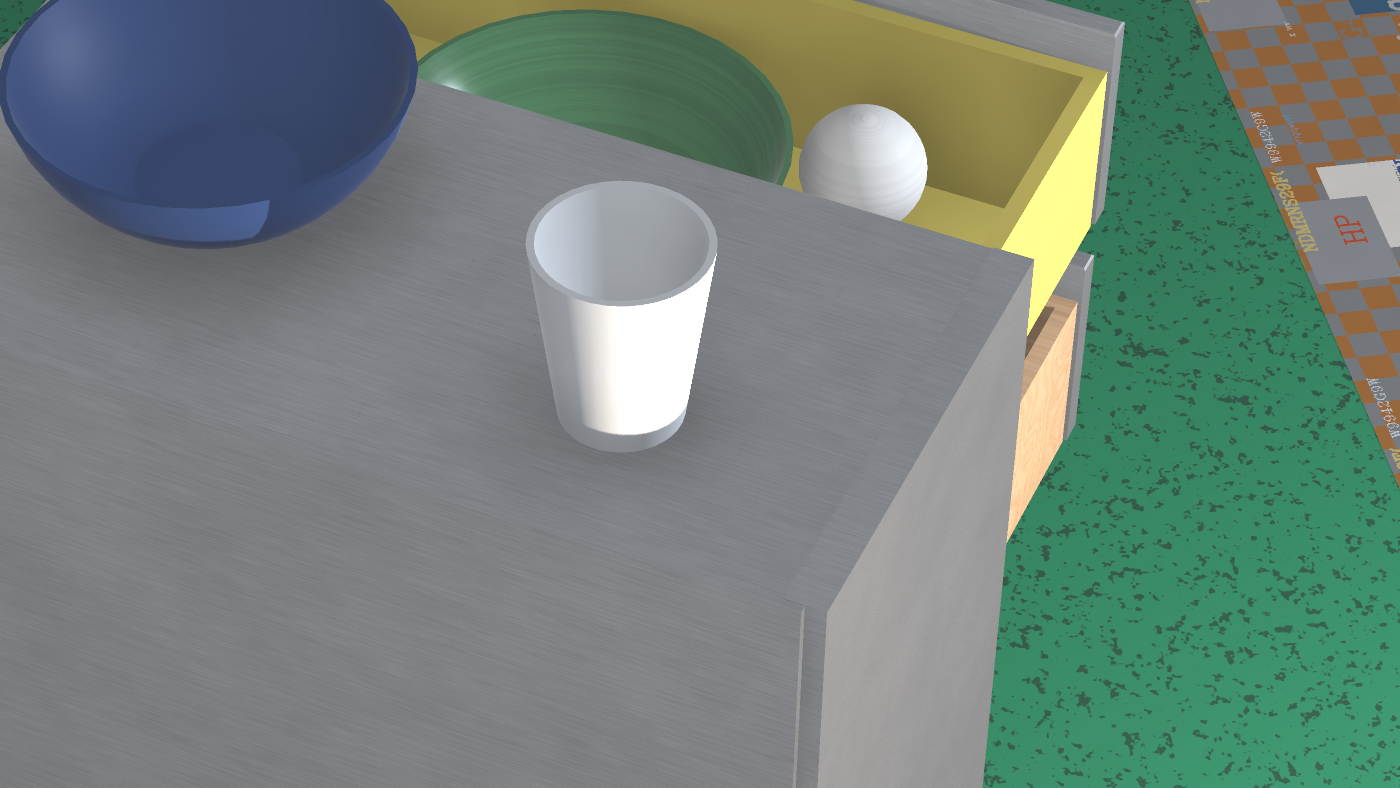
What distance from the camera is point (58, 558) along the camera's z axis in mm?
1560

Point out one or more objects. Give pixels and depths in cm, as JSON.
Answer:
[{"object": "ball", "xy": [865, 161], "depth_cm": 169.7}, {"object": "cup", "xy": [621, 345], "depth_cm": 140.6}]

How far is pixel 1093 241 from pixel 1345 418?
0.20 metres

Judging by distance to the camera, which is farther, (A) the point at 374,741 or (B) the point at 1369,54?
(B) the point at 1369,54

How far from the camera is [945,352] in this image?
1.50 meters

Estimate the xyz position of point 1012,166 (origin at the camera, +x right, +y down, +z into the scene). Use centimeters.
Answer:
(13.9, -10.1, 173.3)

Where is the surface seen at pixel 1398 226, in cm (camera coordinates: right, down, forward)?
(65.9, -15.8, 368.7)

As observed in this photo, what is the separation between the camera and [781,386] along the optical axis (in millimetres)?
1481

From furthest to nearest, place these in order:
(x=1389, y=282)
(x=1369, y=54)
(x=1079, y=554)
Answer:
(x=1369, y=54)
(x=1389, y=282)
(x=1079, y=554)

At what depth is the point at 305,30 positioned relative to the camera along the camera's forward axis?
62.47 inches

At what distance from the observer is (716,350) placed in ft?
4.91

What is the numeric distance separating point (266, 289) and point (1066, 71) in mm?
381

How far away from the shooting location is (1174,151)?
7.919 ft

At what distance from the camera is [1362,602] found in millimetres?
2134

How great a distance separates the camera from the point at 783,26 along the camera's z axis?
1.74 metres

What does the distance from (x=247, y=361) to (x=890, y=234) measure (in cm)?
26.0

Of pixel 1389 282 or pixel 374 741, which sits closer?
pixel 374 741

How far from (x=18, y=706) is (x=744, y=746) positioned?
35.3 centimetres
